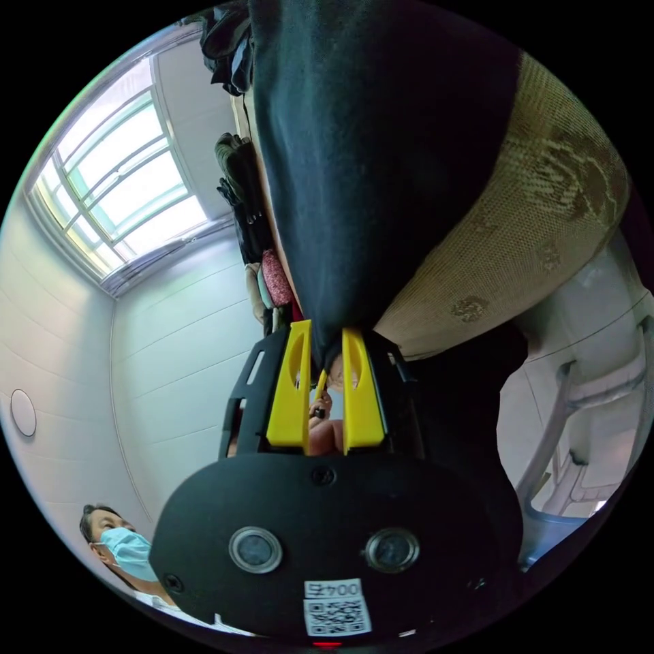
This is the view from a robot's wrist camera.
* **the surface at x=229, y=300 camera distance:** 230 cm
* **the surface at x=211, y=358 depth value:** 202 cm
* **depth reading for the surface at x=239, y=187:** 66 cm
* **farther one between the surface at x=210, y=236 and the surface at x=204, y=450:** the surface at x=210, y=236
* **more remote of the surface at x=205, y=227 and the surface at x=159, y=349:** the surface at x=205, y=227
